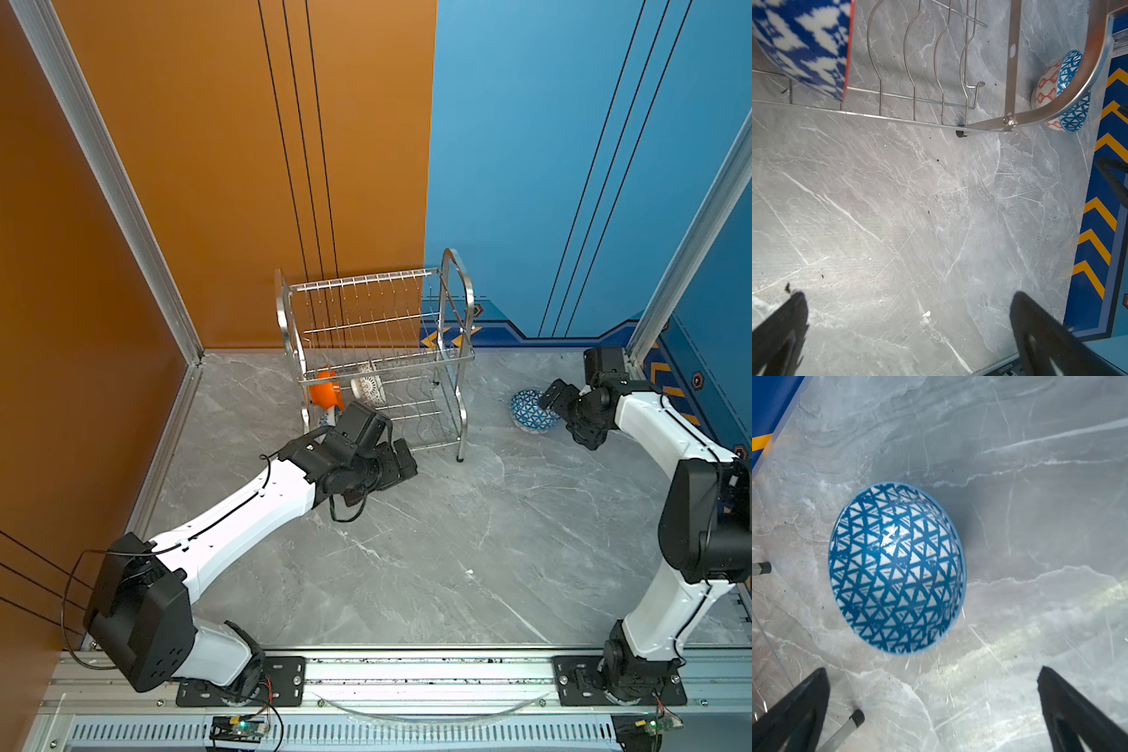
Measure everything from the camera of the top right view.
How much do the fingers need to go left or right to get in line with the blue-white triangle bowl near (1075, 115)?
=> Right: 29.4 cm
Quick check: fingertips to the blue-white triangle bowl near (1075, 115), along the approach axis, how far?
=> 31.5 cm
